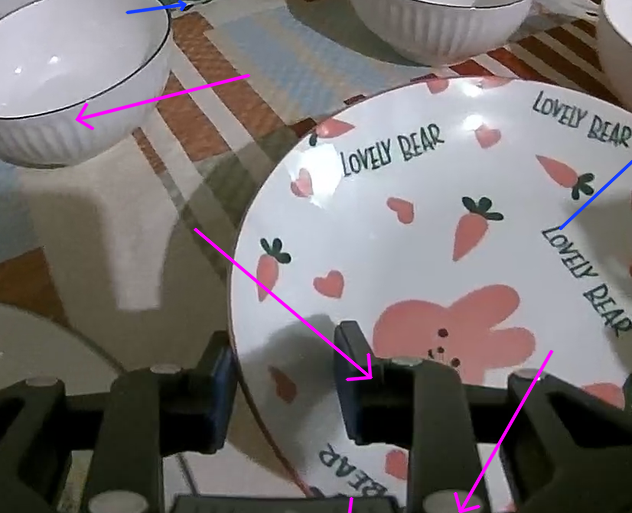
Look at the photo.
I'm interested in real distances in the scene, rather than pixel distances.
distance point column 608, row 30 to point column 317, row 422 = 10.4 in
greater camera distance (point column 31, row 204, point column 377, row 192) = point column 31, row 204
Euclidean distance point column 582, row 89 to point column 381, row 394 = 11.6 in
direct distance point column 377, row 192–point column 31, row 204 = 6.7 in
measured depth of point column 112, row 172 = 10.8 in
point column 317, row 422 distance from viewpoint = 5.9 in
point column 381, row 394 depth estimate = 4.3 in
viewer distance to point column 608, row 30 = 10.7 in
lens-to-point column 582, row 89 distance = 12.7 in
